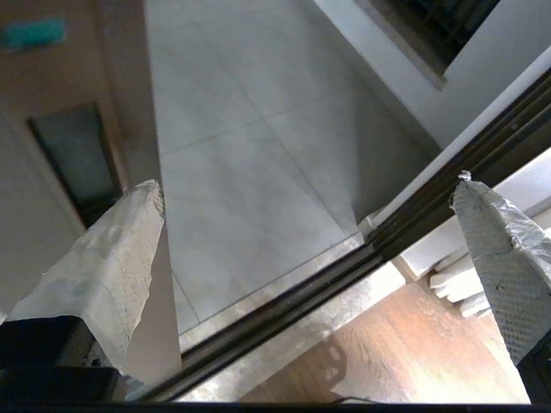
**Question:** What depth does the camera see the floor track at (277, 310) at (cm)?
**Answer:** Roughly 116.2 cm.

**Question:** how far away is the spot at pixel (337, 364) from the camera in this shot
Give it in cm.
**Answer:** Roughly 111.7 cm.

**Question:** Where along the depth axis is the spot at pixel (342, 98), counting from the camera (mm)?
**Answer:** Roughly 1631 mm.

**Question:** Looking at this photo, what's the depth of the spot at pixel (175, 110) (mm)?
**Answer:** Roughly 1410 mm.

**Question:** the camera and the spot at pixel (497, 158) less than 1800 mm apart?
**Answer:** Yes.

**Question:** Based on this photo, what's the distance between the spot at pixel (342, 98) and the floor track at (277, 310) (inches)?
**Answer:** Roughly 38.1 in.

